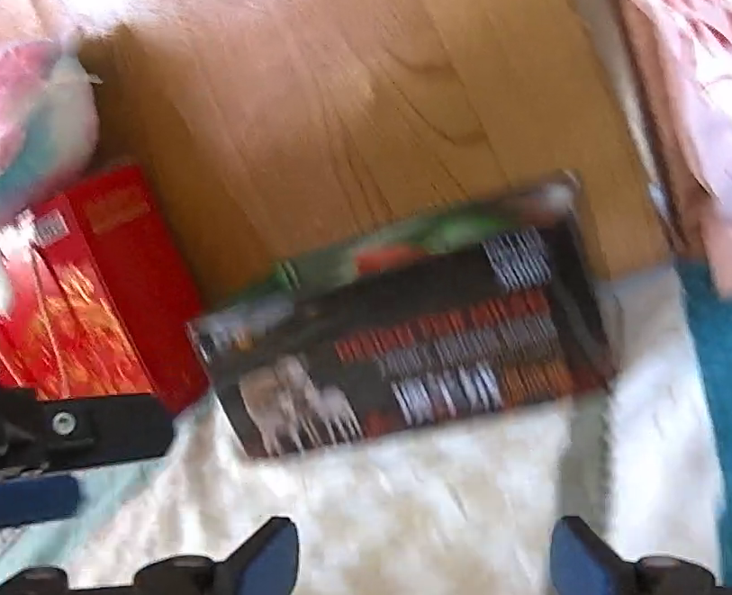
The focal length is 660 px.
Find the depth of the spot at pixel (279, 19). Estimated at 17.7 inches.
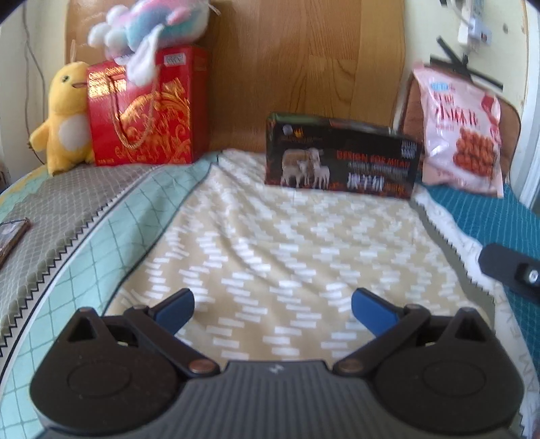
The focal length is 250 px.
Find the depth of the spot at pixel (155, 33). Estimated at 9.0 inches.
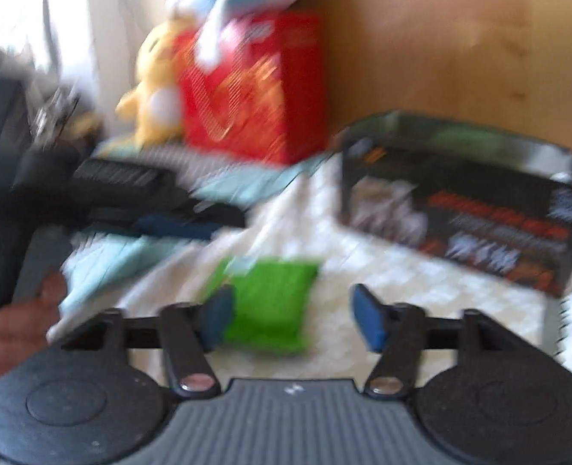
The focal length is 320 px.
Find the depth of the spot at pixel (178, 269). Estimated at 9.4 inches.
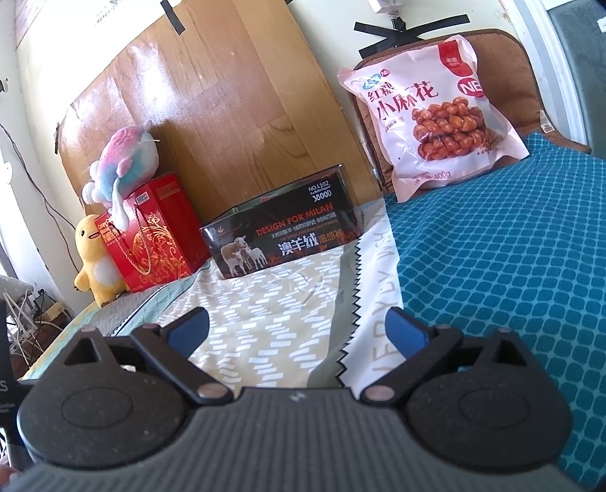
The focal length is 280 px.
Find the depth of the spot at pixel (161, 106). Estimated at 19.6 inches.
